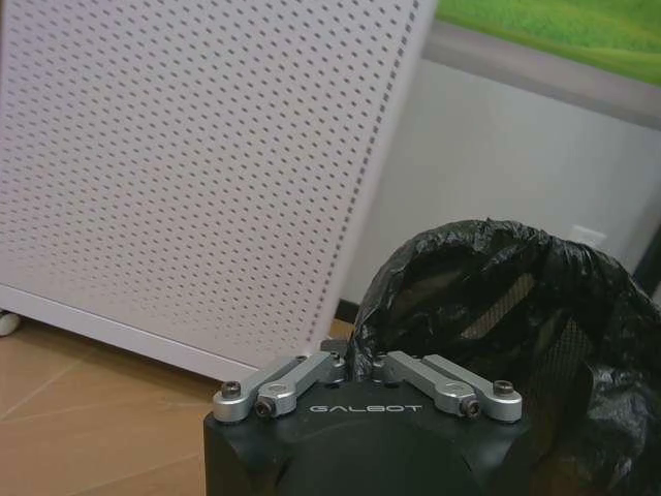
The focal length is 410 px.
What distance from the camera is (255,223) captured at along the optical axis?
1.892 ft

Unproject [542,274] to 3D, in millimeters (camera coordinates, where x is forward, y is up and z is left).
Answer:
(243, -12, -126)

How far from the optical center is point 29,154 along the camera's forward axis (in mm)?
583

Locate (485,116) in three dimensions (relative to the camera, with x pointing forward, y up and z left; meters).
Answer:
(0.956, 0.326, -0.364)

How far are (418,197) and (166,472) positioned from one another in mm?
784

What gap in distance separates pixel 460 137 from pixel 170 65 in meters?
0.685

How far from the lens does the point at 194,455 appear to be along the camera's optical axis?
57.5 cm

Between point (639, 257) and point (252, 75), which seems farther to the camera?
point (639, 257)

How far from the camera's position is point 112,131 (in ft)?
1.842

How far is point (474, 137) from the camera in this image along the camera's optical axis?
0.972m

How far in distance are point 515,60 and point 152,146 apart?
811 mm

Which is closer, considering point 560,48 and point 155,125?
point 155,125

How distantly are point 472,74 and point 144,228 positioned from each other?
0.787m

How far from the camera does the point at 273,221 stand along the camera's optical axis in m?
0.573

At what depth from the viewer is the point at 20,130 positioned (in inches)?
22.65

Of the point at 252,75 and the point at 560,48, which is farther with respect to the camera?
the point at 560,48

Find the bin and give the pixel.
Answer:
(485,309)

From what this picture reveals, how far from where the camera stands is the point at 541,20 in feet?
2.925
